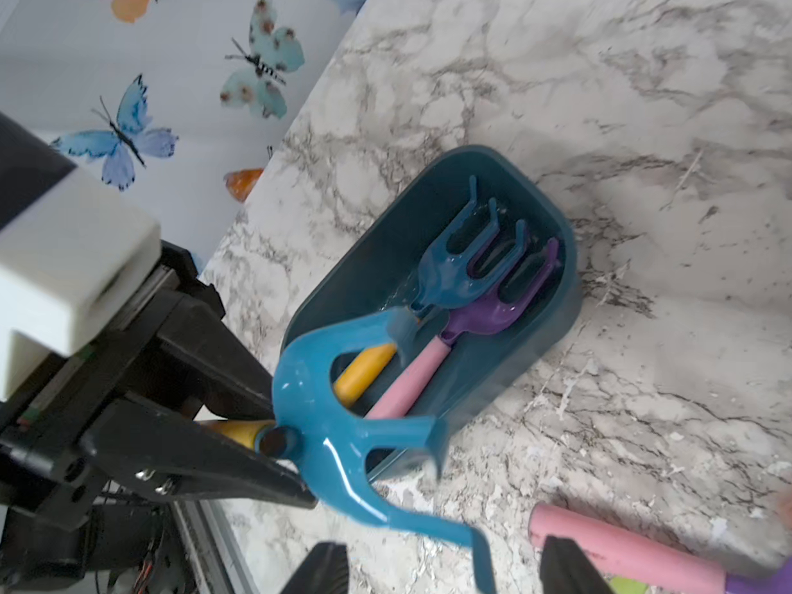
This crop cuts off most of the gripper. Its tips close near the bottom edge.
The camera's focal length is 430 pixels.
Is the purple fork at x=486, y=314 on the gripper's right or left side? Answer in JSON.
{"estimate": "right"}
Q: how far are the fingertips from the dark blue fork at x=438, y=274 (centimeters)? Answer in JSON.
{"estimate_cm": 27}
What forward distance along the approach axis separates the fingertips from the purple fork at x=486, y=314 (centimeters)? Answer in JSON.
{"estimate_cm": 23}
